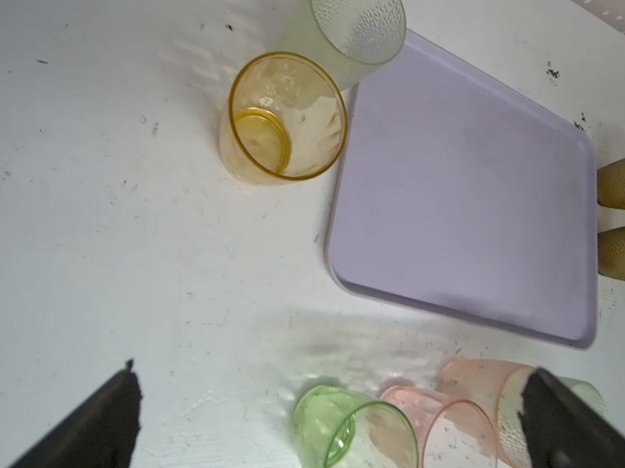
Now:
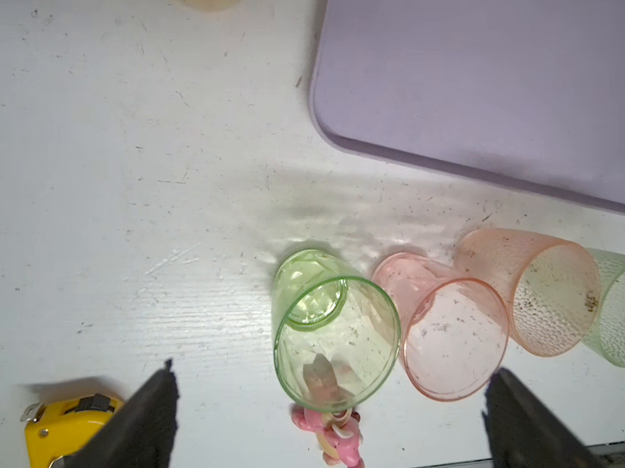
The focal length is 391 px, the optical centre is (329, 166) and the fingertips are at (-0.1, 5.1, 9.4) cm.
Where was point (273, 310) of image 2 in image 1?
[297, 448]
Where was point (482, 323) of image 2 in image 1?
[472, 446]
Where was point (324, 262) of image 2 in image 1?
[346, 394]
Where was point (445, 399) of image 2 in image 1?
out of view
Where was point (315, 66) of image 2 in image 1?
[331, 225]
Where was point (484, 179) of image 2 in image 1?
[455, 316]
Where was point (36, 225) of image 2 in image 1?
[90, 369]
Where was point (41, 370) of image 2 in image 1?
out of view
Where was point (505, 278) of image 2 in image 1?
[487, 400]
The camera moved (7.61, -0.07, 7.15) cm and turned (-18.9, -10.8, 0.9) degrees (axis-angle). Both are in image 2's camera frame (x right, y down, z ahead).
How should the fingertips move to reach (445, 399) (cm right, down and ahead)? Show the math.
In image 1: out of view, so can't triangulate
Depth ≈ 23.9 cm
Right of the camera ≈ 7.1 cm
Down from the camera ≈ 13.4 cm
From the fingertips = (right, down, depth) − fingertips = (7.1, 13.4, 23.9) − (-0.1, 5.1, 9.4) = (7.2, 8.3, 14.5) cm
Would closing now pinch that exact spot? no
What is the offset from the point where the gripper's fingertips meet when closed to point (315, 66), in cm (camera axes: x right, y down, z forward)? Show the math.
In image 1: (331, 225)
Lens distortion: small
Without the rotation = (331, 225) rotated by (18.9, 10.8, -0.9) degrees = (406, 94)
Shift in x = 406 − 315 = 91 px
Pixels from centre = 406 − 329 = 77 px
Depth = (focal length × move right − pixels from centre × move ahead) ÷ shift = (391 × 7.61 − 77 × 7.15) ÷ 91 = (2975.51 − 550.55) ÷ 91 = 2424.96 ÷ 91 = 26.6 cm
Right of the camera ≈ -1.0 cm
Down from the camera ≈ -6.4 cm
From the fingertips = (right, down, depth) − fingertips = (-1.0, -6.4, 26.6) − (-0.1, 5.1, 9.4) = (-0.9, -11.5, 17.2) cm
Would closing now pinch that exact spot? no
